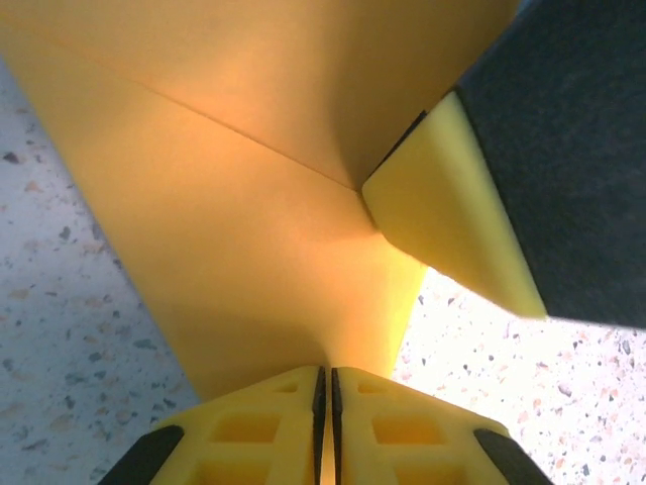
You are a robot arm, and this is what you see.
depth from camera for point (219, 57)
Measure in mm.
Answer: 81 millimetres.
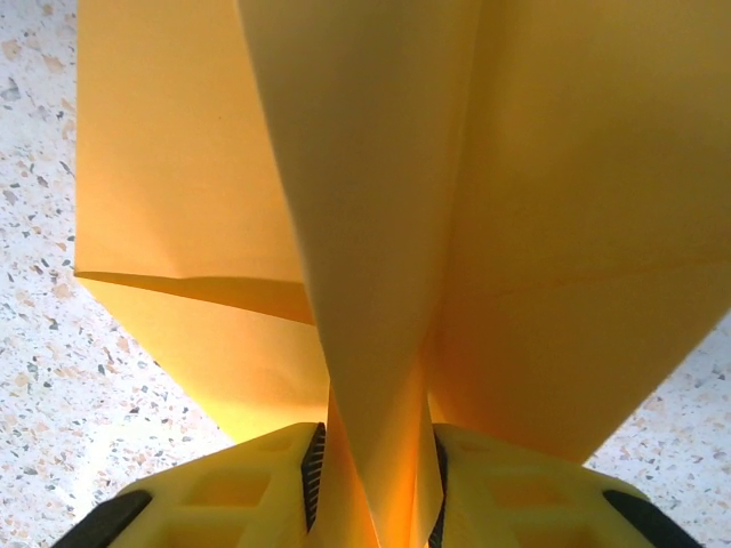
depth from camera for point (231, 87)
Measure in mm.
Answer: 87 millimetres.
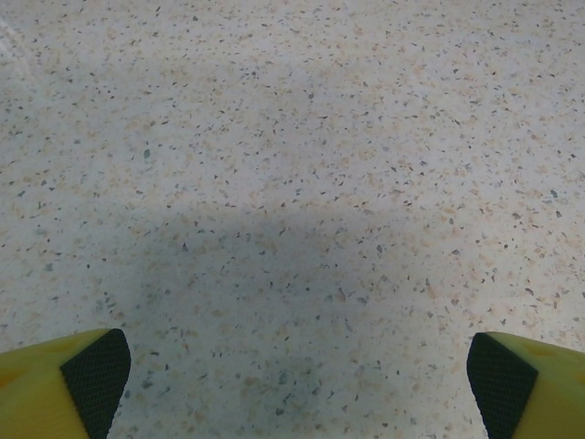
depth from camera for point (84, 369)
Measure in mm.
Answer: 76 millimetres.
